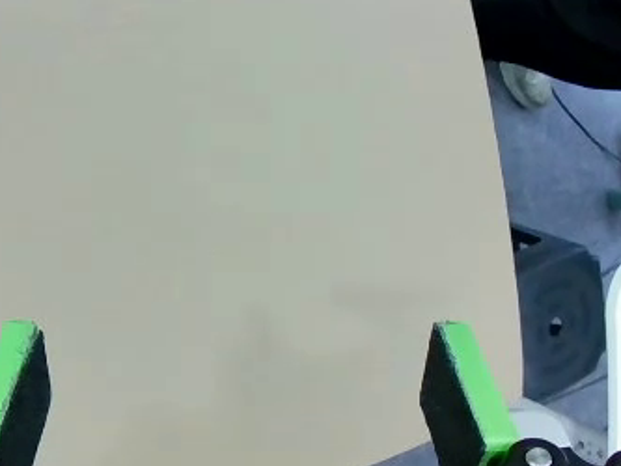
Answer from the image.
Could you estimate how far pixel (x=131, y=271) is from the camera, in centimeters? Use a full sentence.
The estimated depth of pixel (x=131, y=271) from the camera is 42.7cm.

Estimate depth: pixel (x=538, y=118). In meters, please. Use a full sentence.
The camera is separated from pixel (x=538, y=118) by 1.664m.

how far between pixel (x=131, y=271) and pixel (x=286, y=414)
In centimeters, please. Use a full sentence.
Measured point to point, pixel (x=131, y=271) and pixel (x=286, y=414) are 15.6cm apart.

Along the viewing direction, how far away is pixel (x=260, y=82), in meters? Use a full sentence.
In this image, the depth of pixel (x=260, y=82) is roughly 0.449m.

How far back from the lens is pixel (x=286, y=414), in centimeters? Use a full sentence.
Pixel (x=286, y=414) lies at roughly 48.1cm from the camera.

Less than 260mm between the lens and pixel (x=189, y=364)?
no

